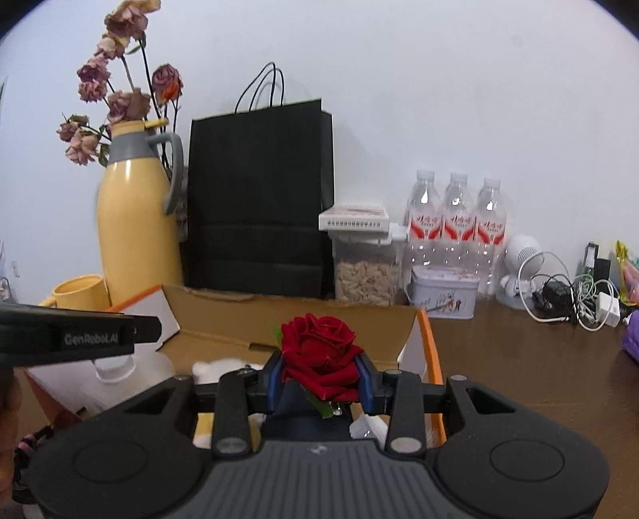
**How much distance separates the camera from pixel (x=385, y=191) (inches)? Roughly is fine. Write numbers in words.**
Twenty inches

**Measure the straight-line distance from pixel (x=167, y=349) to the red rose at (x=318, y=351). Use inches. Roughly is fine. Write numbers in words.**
Eleven inches

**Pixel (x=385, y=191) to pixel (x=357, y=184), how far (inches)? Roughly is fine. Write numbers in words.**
Two inches

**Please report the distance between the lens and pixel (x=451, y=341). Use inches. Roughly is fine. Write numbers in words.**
Fourteen inches

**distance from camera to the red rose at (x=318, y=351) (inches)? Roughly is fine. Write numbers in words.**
Five inches

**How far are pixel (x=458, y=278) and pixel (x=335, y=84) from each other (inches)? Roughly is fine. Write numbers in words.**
Sixteen inches

